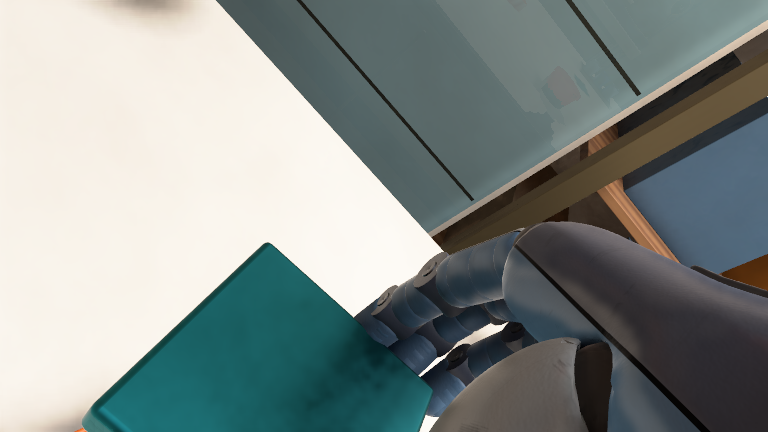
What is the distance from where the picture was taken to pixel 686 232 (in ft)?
3.716

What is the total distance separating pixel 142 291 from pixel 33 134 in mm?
139

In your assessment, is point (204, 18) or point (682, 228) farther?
point (682, 228)

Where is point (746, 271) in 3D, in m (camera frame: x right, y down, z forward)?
(0.901, 0.138, 1.377)

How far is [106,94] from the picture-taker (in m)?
0.466

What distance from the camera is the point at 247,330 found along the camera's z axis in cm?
14.3

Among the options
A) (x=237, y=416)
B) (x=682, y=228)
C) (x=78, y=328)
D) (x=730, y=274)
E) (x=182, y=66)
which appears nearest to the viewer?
(x=237, y=416)

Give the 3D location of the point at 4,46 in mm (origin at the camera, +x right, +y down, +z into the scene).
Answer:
(-288, -129, 421)

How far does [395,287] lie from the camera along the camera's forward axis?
0.168 meters

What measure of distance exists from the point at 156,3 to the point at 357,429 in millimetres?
550

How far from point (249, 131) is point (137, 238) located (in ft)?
0.618

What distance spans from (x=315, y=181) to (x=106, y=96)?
22.1 centimetres

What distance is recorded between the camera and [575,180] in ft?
3.404

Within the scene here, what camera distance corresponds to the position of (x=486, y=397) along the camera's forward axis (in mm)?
80

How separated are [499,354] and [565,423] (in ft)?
0.304

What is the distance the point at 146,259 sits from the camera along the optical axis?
418 mm

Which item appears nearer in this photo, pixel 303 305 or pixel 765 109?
pixel 303 305

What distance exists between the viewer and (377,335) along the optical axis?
0.549 ft

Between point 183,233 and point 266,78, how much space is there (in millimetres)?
252

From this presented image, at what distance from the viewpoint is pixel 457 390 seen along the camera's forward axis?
0.170 meters

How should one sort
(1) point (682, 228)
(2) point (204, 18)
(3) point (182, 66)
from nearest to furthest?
1. (3) point (182, 66)
2. (2) point (204, 18)
3. (1) point (682, 228)

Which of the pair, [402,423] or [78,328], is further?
[78,328]

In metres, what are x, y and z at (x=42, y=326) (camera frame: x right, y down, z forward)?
(-0.213, 0.069, 0.346)
